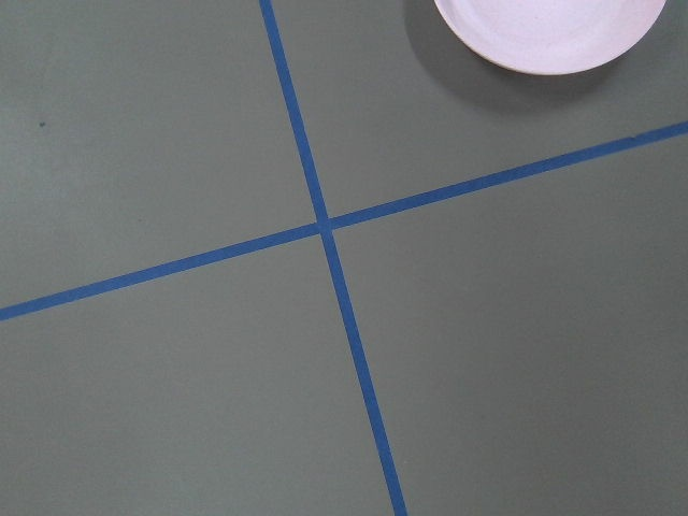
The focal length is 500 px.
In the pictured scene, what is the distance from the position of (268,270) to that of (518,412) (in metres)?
0.234

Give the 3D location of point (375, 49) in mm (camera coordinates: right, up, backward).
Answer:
(28, 186, -442)

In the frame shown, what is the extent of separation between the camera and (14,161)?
444 mm

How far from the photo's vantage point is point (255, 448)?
0.405 metres

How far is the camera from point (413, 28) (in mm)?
444

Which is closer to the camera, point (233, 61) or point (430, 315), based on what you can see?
point (430, 315)

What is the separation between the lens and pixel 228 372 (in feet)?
1.357

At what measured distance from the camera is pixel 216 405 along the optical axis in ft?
1.348

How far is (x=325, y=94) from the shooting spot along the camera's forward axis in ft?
1.437

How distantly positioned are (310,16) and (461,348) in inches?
12.66

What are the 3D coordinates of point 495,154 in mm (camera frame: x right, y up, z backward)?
(128, 90, -422)

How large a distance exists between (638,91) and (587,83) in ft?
0.141

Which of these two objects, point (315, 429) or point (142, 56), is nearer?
point (315, 429)

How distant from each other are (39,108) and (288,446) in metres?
0.373

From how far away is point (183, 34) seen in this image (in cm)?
45.2

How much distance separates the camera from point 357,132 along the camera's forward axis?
0.431 meters

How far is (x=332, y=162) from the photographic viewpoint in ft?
1.404

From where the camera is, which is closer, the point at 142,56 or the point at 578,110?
the point at 578,110

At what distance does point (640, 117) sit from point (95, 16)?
0.494 m

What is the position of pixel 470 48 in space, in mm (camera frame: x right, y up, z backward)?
(108, 181, -427)

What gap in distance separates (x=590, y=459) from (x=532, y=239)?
18.1cm
